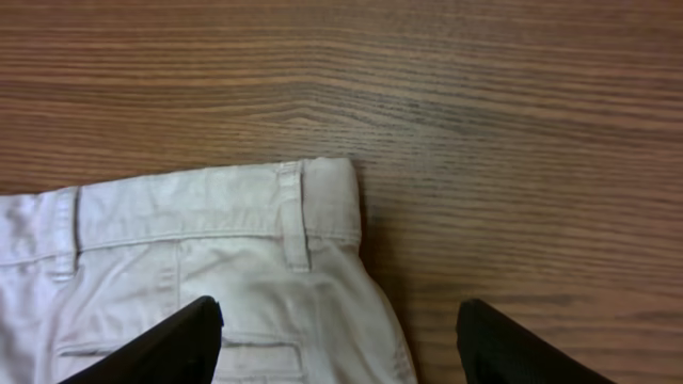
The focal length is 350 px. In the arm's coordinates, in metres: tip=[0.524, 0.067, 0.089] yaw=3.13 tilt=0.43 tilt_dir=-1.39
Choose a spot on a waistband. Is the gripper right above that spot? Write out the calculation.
Waistband: pixel (288, 202)
Spot straight below the gripper: (352, 256)
Error right in the picture ≈ -0.035 m
Error up in the picture ≈ 0.028 m
Picture right, in the arm's axes = (cos(yaw), sin(yaw)) = (cos(3.13), sin(3.13)) = (-1.000, 0.012)
Picture up, in the arm's axes = (-sin(yaw), cos(yaw)) = (-0.012, -1.000)
Move = error right * picture right + error up * picture up = -0.035 * (-1.000, 0.012) + 0.028 * (-0.012, -1.000) = (0.035, -0.028) m
Goal = tip + move = (0.524, 0.067) + (0.035, -0.028) = (0.559, 0.039) m
Distance to move = sqrt(0.035^2 + (-0.028)^2) = 0.045 m
Lined up (within 0.02 m)? 0.045 >= 0.02, so no
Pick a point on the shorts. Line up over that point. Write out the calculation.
Shorts: pixel (236, 234)
Spot straight below the gripper: (352, 256)
Error right in the picture ≈ -0.066 m
Error up in the picture ≈ 0.009 m
Picture right, in the arm's axes = (cos(yaw), sin(yaw)) = (cos(3.13), sin(3.13)) = (-1.000, 0.012)
Picture up, in the arm's axes = (-sin(yaw), cos(yaw)) = (-0.012, -1.000)
Move = error right * picture right + error up * picture up = -0.066 * (-1.000, 0.012) + 0.009 * (-0.012, -1.000) = (0.066, -0.010) m
Goal = tip + move = (0.524, 0.067) + (0.066, -0.010) = (0.590, 0.057) m
Distance to move = sqrt(0.066^2 + (-0.010)^2) = 0.067 m
Lined up already (within 0.02 m)? 0.067 >= 0.02, so no
